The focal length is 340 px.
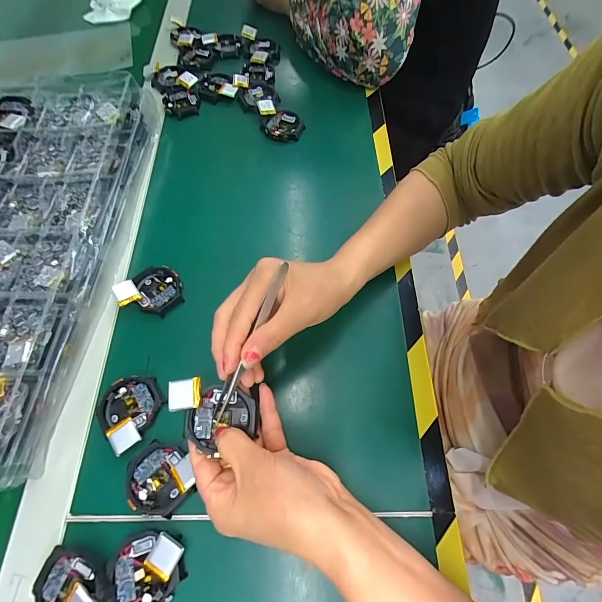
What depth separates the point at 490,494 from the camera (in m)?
0.366

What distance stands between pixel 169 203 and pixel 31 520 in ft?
1.100

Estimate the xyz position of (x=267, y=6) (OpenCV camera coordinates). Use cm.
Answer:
(-5.2, -46.0, 52.9)

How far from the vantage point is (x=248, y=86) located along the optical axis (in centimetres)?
47.0

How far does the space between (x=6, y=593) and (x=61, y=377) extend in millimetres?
151

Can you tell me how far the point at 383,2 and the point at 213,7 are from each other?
370 millimetres

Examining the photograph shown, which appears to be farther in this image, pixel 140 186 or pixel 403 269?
pixel 140 186

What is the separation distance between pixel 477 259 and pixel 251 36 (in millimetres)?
1027

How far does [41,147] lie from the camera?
39.2 cm

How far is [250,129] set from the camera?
445 millimetres

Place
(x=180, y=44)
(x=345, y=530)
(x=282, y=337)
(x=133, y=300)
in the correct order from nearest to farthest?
1. (x=345, y=530)
2. (x=282, y=337)
3. (x=133, y=300)
4. (x=180, y=44)

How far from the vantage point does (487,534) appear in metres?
0.381

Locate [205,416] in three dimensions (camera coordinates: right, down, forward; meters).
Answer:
(-0.070, 0.085, 0.249)

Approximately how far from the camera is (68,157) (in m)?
0.385

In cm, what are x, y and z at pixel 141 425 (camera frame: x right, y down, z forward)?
(-13.4, 10.5, 28.5)

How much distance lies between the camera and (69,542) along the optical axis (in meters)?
0.252

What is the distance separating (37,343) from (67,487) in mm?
120

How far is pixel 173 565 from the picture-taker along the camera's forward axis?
23.6 centimetres

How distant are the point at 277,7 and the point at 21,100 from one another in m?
0.389

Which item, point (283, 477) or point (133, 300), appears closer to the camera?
point (283, 477)

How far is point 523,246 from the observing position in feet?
3.840

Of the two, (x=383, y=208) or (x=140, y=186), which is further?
(x=140, y=186)

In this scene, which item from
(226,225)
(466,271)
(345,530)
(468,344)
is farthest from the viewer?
(466,271)
